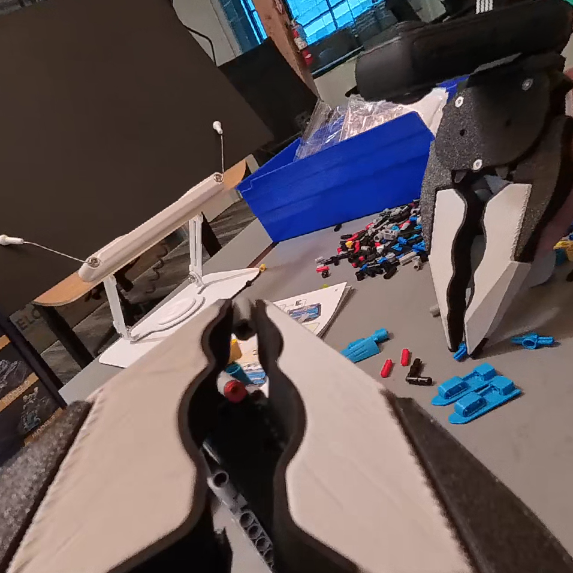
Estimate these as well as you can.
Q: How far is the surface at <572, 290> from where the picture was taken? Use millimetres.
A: It's about 330 millimetres away.
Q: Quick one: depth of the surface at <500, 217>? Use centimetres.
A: I'd say 29.0 centimetres.
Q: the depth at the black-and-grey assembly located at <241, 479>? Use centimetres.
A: It's about 19.0 centimetres away.
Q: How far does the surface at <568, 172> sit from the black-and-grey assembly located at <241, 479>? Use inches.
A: I'd say 8.8 inches.
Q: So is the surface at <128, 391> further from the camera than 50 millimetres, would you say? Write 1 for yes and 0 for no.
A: 1
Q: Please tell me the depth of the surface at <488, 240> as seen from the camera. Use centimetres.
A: Somewhere near 29.5 centimetres.
